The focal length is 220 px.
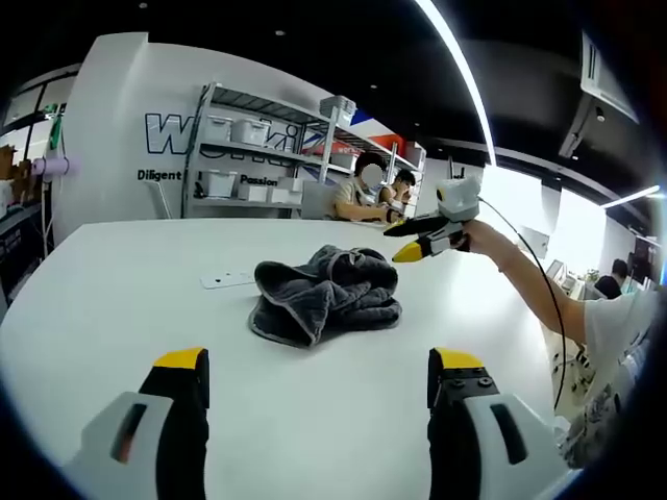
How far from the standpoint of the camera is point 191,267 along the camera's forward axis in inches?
15.70

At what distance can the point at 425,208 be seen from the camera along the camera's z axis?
524.4 cm

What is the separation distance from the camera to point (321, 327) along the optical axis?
0.806ft

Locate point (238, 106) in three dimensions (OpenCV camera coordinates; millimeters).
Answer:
(-1046, -1694, 2005)

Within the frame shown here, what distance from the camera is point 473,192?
32.4cm

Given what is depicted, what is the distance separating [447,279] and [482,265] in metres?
0.553

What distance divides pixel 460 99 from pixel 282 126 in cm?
271.2

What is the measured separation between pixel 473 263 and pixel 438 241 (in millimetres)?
857

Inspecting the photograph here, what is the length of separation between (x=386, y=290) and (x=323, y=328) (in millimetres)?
127

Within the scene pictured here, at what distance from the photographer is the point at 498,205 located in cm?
406.5

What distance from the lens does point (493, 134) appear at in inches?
113.89

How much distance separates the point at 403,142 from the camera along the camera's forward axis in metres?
4.290

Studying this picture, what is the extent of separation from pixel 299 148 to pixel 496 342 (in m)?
2.989

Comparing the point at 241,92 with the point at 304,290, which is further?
the point at 241,92

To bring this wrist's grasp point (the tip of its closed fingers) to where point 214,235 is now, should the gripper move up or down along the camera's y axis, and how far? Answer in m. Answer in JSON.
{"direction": "up", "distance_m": 0.103}

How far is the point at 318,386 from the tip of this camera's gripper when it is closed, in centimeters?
11.5

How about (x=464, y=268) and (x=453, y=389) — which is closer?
(x=453, y=389)

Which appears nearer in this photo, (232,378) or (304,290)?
(232,378)

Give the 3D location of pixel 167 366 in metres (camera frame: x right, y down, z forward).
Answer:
(-0.073, 0.052, 0.070)

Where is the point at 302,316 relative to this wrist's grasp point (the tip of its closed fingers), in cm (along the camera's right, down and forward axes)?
(-2.7, 2.3, 12.2)

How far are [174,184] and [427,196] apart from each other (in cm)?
542.9

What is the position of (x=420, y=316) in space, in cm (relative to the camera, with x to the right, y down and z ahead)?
(17.5, 12.1, 38.0)

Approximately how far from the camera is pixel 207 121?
1601 mm

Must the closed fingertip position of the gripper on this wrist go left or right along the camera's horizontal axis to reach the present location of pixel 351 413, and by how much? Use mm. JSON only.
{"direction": "right", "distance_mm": 25}

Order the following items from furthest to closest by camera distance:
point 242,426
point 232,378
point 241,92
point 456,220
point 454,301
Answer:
point 241,92 → point 454,301 → point 456,220 → point 232,378 → point 242,426

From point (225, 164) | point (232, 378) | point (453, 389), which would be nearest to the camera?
point (453, 389)

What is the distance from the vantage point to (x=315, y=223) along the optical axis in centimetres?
118.4
